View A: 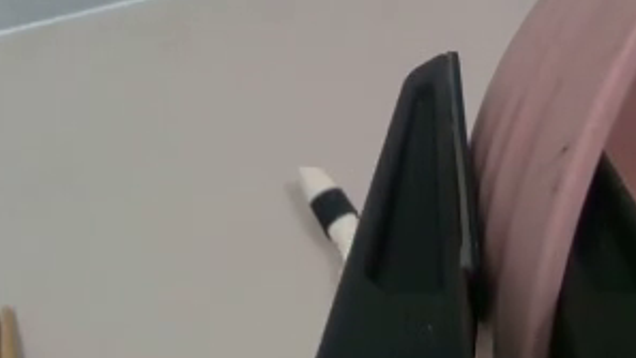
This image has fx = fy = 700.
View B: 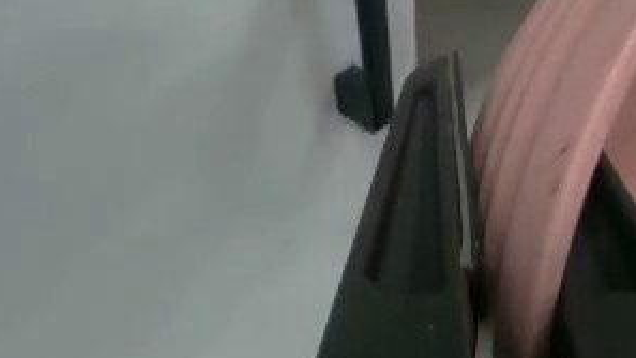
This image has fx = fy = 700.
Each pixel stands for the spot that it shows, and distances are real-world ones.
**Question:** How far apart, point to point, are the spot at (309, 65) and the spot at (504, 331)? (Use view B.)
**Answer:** Approx. 17.7 cm

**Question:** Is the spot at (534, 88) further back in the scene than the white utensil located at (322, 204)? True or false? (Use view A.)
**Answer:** False

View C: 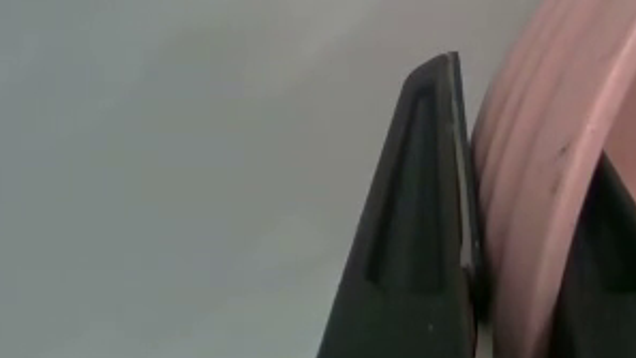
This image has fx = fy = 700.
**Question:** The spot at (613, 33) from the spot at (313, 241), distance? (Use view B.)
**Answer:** Approx. 25.3 cm

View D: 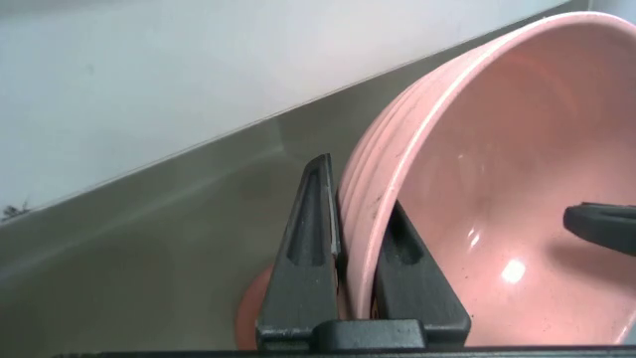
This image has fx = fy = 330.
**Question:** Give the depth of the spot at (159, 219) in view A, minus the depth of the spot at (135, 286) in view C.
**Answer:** 28.1 cm

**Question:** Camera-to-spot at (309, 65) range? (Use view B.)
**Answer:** Approx. 24.4 cm

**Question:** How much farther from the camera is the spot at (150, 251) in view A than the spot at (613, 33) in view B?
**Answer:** 35.4 cm

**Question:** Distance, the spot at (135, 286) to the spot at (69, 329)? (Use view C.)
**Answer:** Approx. 1.6 cm

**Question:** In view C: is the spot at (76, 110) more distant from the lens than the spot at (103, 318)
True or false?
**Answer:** False

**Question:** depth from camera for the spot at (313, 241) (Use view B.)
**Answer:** Approx. 31.8 cm

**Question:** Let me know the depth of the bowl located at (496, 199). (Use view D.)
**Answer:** Approx. 16.6 cm

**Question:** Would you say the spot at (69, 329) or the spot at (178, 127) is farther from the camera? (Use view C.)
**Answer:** The spot at (69, 329)

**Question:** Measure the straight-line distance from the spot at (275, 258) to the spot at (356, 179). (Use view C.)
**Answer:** Approx. 2.9 cm

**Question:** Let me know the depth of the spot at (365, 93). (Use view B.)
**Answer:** Approx. 24.3 cm

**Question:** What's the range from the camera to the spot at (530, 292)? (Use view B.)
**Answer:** Approx. 7.3 cm

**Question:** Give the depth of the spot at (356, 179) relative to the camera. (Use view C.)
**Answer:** Approx. 18.2 cm

